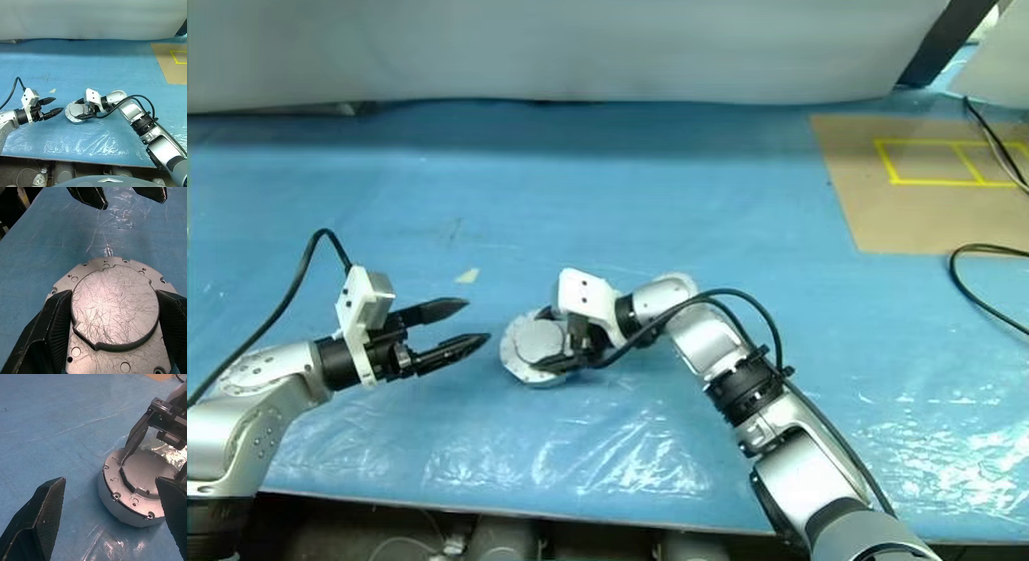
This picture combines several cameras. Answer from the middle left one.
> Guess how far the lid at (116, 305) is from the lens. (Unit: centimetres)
8.9 cm
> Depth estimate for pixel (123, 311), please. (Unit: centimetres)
8.6 cm
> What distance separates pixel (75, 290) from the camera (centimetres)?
9.8 cm
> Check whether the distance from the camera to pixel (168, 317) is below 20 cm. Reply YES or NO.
YES
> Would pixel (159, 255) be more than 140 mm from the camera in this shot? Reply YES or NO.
YES
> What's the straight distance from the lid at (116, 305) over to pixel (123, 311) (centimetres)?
0.5 cm
